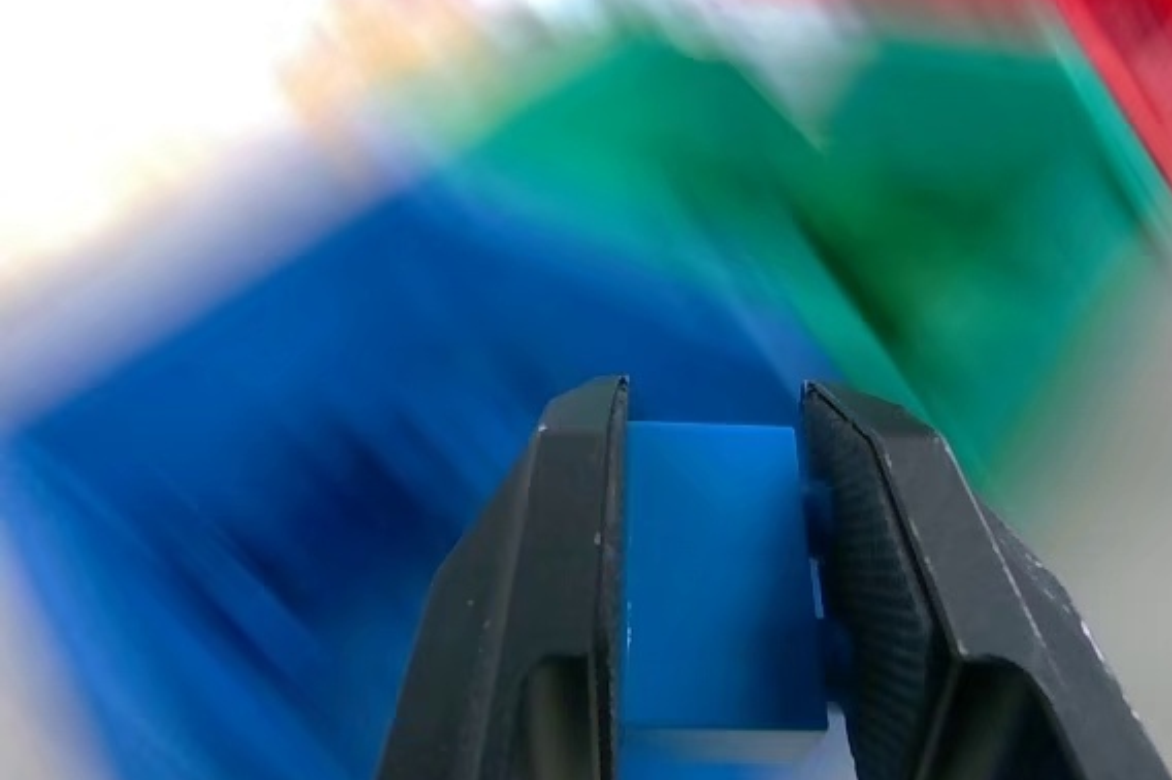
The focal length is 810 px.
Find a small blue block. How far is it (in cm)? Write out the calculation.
Position in the image: (710, 585)
Opposite edges: (725, 424), (725, 762)
Size in pixels = 762 - 424 = 338 px
Physical size ≈ 3.5 cm
Distance = focal length · physical size / size in pixels = 810 · 3.5 / 338 = 8.4 cm
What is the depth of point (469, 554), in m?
0.066
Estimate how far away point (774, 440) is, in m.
0.091
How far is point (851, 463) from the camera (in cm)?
7.7
